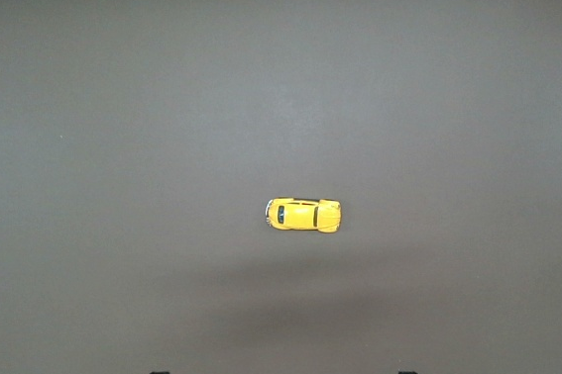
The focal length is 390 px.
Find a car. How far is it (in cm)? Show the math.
Pixel: (302, 216)
Edge pixels: (265, 214), (341, 216)
Span in the image = √((341 − 265)² + (216 − 214)²) = 76 px
True span ≈ 11.0 cm
Distance = focal length × true span / span in the image = 390 × 11.0 / 76 = 56.4 cm
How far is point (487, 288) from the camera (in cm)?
60.9
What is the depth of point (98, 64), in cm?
53.9
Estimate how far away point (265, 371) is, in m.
0.619
